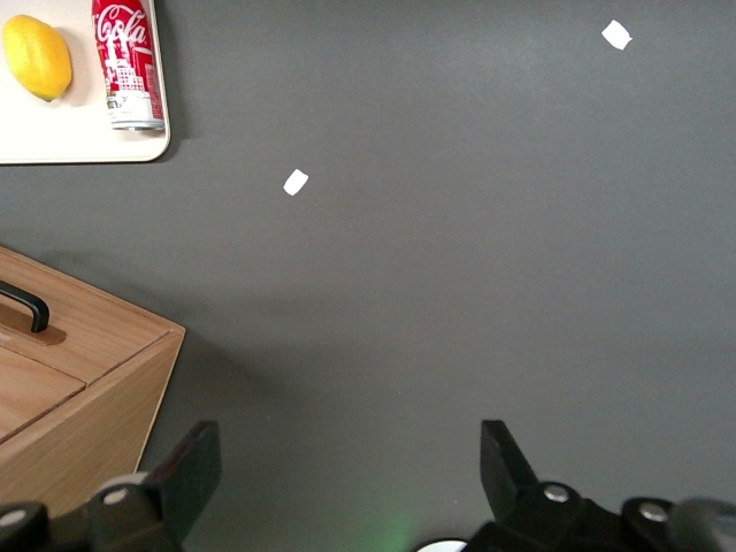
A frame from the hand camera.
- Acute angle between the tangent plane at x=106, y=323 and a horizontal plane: 89°
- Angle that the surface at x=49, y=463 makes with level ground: 90°
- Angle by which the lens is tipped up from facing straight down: 15°
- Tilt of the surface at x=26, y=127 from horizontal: 0°
